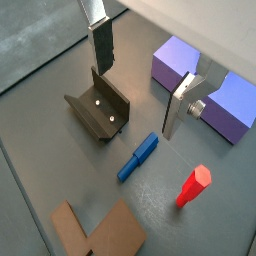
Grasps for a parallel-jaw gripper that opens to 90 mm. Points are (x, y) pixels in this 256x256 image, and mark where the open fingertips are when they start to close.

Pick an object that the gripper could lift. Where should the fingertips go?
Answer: [[130, 149], [145, 168]]

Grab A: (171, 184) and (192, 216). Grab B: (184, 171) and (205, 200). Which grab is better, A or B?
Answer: B

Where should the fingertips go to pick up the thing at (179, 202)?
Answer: [[182, 170], [206, 202]]

